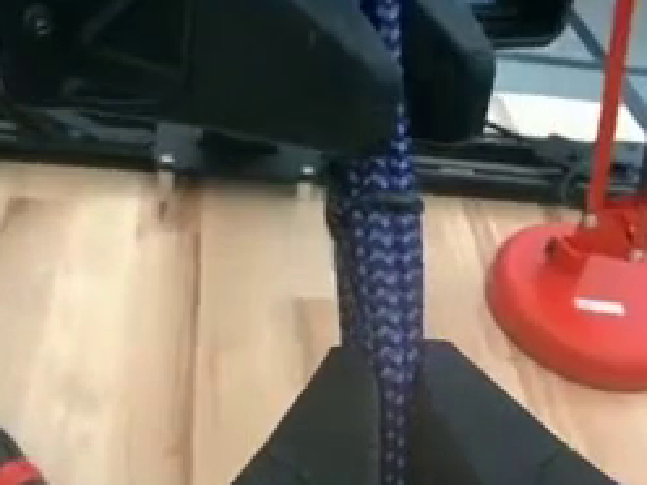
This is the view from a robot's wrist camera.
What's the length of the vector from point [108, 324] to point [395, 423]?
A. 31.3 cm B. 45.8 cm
B.

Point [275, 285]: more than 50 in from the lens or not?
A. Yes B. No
B.

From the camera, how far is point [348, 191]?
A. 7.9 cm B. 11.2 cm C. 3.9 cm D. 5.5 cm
B.

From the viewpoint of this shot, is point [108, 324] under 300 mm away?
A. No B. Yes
A.

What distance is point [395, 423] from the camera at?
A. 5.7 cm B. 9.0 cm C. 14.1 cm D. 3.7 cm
B.

